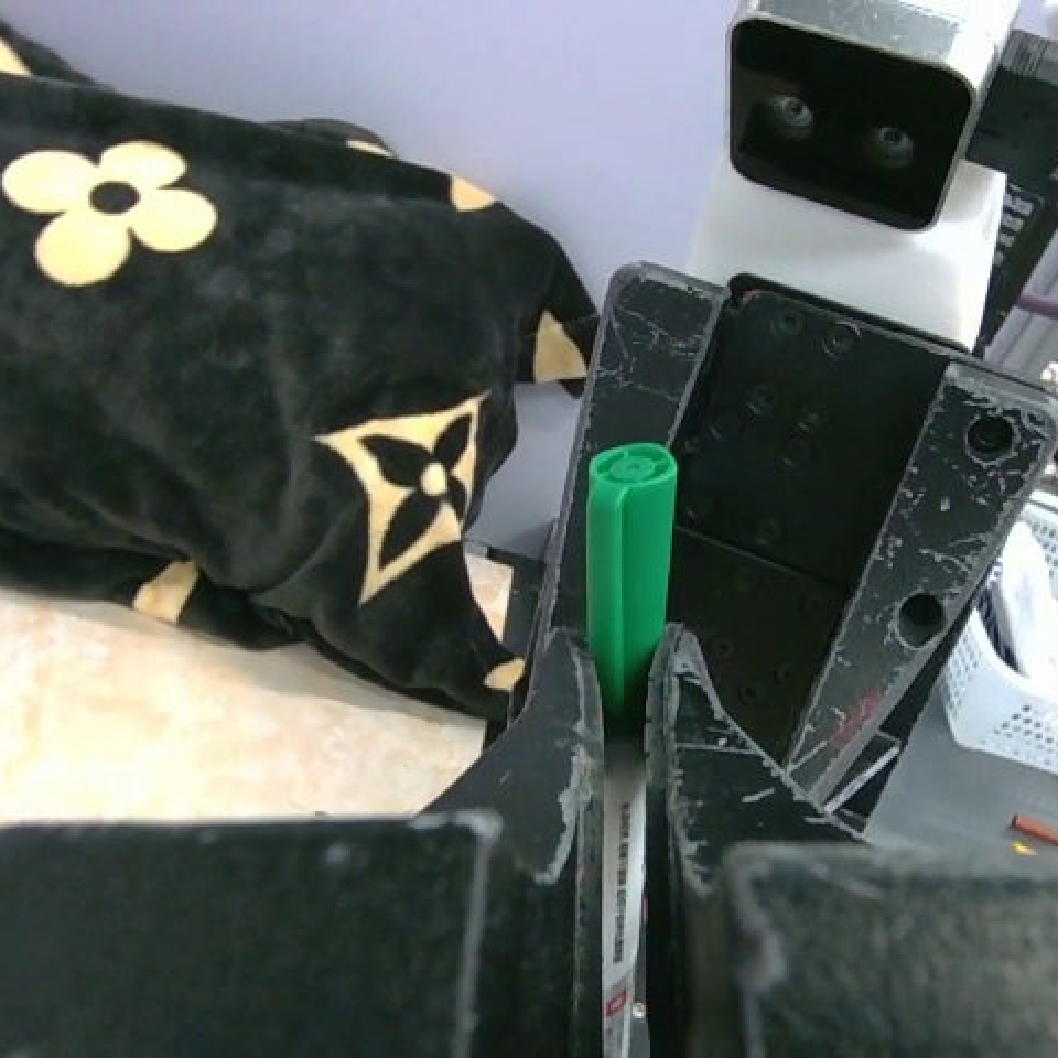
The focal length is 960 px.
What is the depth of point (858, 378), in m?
0.175
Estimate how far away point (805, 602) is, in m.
0.191
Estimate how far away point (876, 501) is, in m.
0.181
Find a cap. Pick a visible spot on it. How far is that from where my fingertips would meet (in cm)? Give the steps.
Where the fingertips would meet: at (630, 653), depth ≈ 14.9 cm
Cap: at (629, 563), depth ≈ 13.0 cm
Forward = object depth - fingertip depth = 13.0 - 14.9 = -1.9 cm
Right of the fingertips ≈ 0.0 cm
Down from the fingertips ≈ -1.5 cm
Distance = √(forward² + right² + down²) = √((-1.9)² + 0.0² + (-1.5)²) = 2.4 cm
